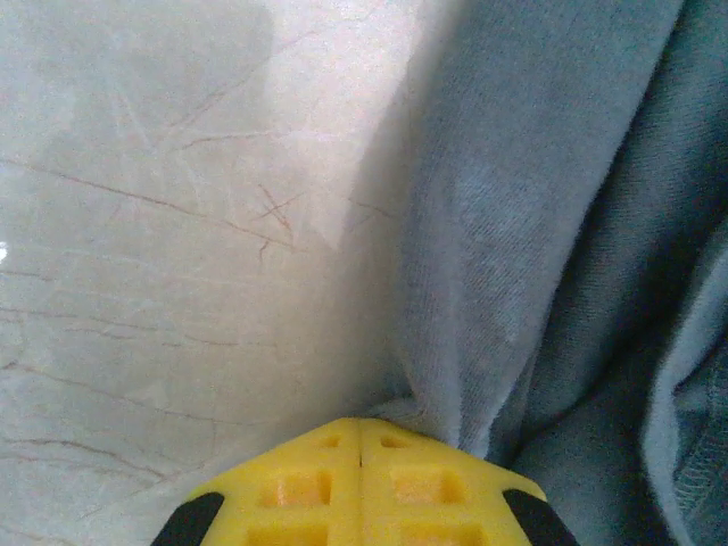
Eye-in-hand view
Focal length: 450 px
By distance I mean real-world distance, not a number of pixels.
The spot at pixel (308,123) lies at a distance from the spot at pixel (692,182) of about 7.6 centimeters.
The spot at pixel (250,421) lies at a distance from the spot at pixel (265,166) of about 5.1 centimeters.
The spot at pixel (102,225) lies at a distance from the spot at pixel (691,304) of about 10.8 centimeters.
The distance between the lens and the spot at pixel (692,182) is 8.8 centimeters.
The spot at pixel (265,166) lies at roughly 7.3 centimeters from the camera.
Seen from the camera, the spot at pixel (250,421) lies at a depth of 9.1 centimeters.
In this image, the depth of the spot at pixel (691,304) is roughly 8.8 centimeters.
